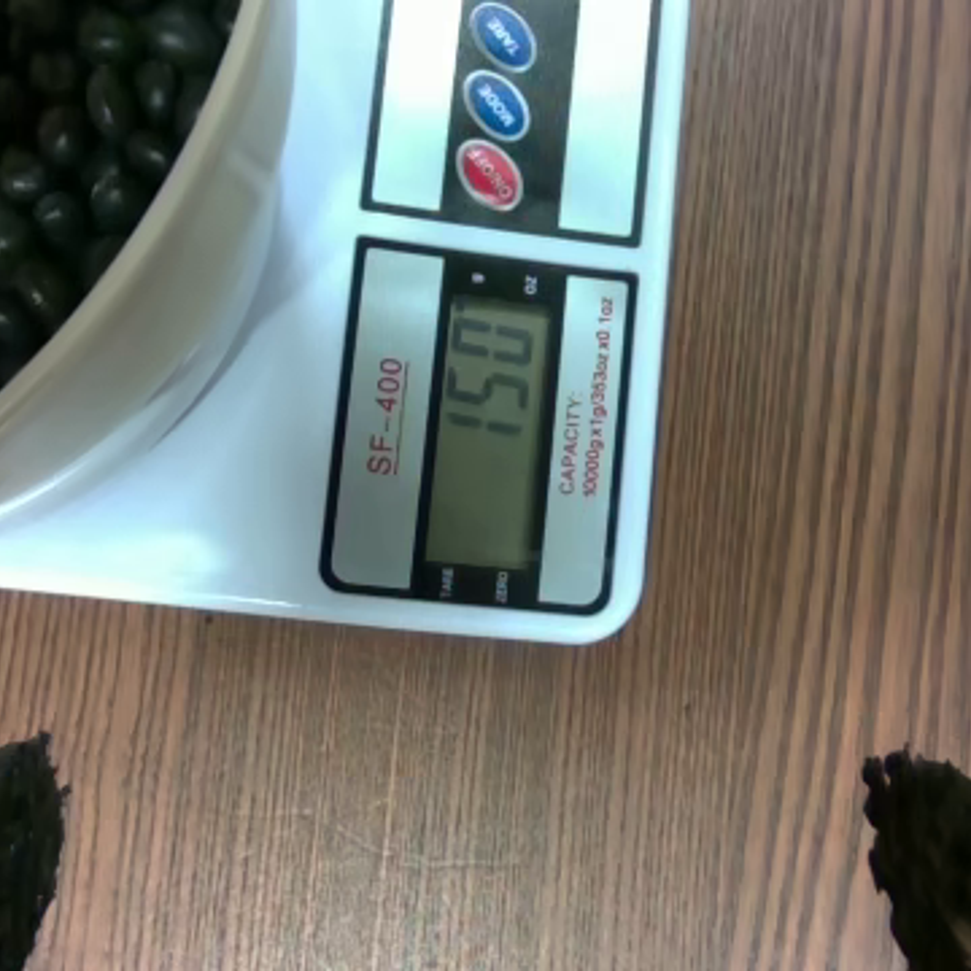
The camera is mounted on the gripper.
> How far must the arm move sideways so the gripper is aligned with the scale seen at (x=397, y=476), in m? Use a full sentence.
The horizontal offset in the image from the tool tip to the scale seen at (x=397, y=476) is 0.017 meters to the left.
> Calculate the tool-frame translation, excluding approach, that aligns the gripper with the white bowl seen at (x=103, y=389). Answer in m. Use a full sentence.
The in-plane displacement from the gripper axis to the white bowl seen at (x=103, y=389) amounts to 0.044 meters to the left and 0.038 meters up.
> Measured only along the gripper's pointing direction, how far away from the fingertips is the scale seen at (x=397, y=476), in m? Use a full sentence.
Along where the gripper points, the separation between its tips and the scale seen at (x=397, y=476) is 0.080 meters.
